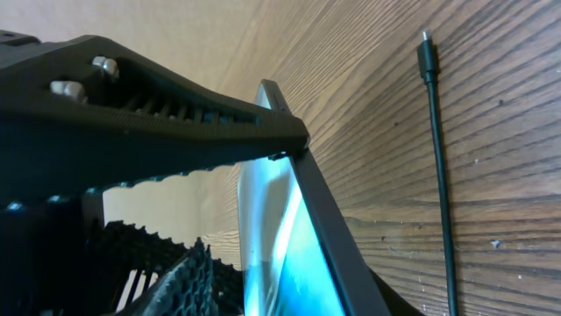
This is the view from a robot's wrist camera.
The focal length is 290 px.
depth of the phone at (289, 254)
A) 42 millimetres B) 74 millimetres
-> B) 74 millimetres
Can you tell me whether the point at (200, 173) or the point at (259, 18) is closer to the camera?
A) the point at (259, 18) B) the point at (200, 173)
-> A) the point at (259, 18)
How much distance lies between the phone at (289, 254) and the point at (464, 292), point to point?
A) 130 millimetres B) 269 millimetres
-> A) 130 millimetres
